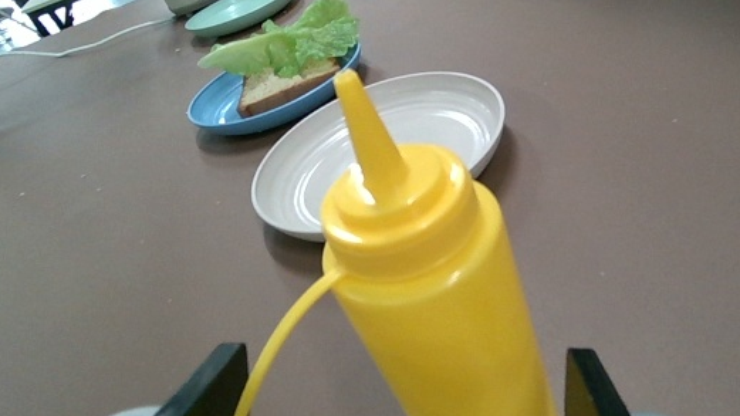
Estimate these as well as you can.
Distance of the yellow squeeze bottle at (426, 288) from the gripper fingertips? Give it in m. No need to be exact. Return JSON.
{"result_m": 0.04}
